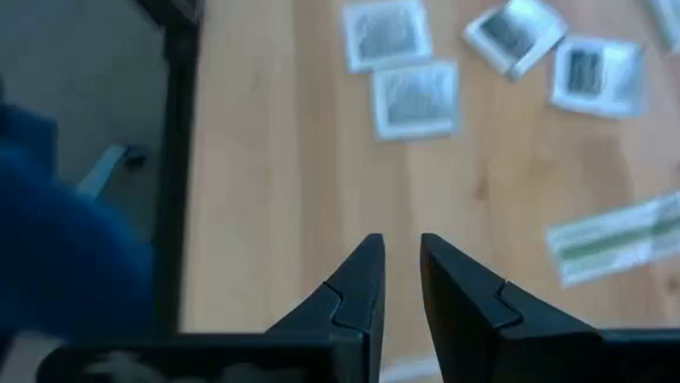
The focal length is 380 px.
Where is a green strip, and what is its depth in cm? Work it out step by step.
Location: (628, 239)
Endpoints: (621, 209), (638, 265)
Apparent span = √((638 − 621)² + (265 − 209)²) = 59 px
Real span ≈ 3.3 cm
Distance from the camera = focal length × real span ÷ apparent span = 380 × 3.3 ÷ 59 = 21.3 cm
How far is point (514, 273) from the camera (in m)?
0.220
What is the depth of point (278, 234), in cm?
23.1
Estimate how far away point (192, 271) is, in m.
0.227
